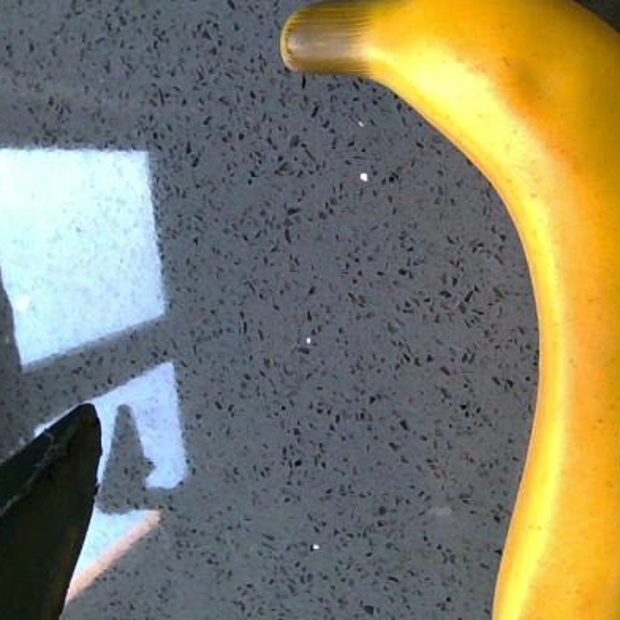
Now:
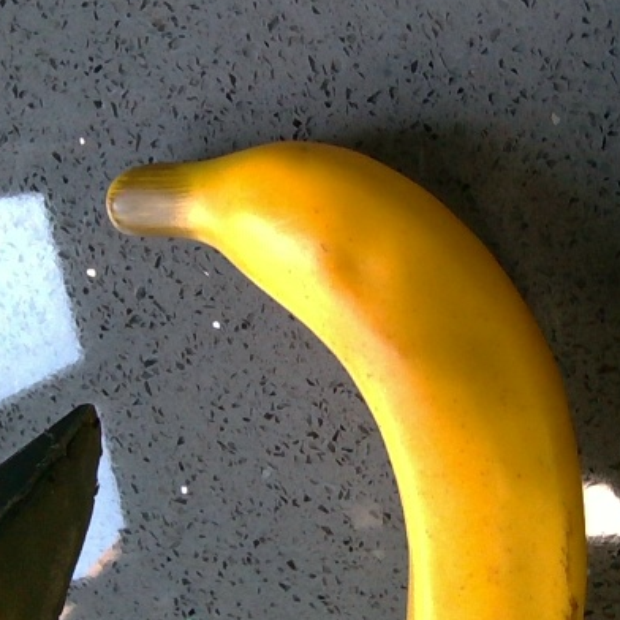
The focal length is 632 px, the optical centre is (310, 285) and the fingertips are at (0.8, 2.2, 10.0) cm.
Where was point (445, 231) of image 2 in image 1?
out of view
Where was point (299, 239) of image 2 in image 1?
[480, 54]
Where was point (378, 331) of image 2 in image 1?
[552, 145]
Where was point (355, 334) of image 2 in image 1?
[525, 151]
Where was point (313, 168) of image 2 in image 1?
out of view
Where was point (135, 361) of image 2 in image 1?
[279, 208]
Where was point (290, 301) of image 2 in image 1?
[458, 125]
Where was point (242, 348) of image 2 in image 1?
[386, 201]
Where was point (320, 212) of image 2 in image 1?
[505, 28]
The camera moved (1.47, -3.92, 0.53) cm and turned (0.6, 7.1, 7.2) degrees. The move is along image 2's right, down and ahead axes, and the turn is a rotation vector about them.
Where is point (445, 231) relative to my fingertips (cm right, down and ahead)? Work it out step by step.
In image 1: out of view, so can't triangulate
Depth by eye ≈ 12.3 cm
Right of the camera = (x − centre x) × depth ÷ focal length = (445 − 310) × 12.3 ÷ 632 = 2.6 cm
Down from the camera = (y − centre y) × depth ÷ focal length = (231 − 285) × 12.3 ÷ 632 = -1.1 cm
Offset = (right, down, depth) − fingertips = (2.6, -1.1, 12.3) − (0.8, 2.2, 10.0) = (1.8, -3.3, 2.3) cm
Between the fingers? no
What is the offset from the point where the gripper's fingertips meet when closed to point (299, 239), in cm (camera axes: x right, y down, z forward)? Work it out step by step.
In image 1: (480, 54)
Lens distortion: small
Without the rotation = (480, 54) rotated by (-0.6, -7.1, -7.2) degrees = (369, 52)
Shift in y = 52 − 239 = -187 px
Pixels from centre = 52 − 285 = -233 px
Depth = (focal length × move down − pixels from centre × move ahead) ÷ shift = (632 × (-3.92) − (-233) × 0.53) ÷ (-187) = (-2477.44 − (-123.49)) ÷ (-187) = -2353.95 ÷ (-187) = 12.6 cm
Right of the camera = (x − centre x) × depth ÷ focal length = (299 − 310) × 12.6 ÷ 632 = -0.2 cm
Down from the camera = (y − centre y) × depth ÷ focal length = (239 − 285) × 12.6 ÷ 632 = -0.9 cm
Offset = (right, down, depth) − fingertips = (-0.2, -0.9, 12.6) − (0.8, 2.2, 10.0) = (-1.0, -3.1, 2.6) cm
Between the fingers? no
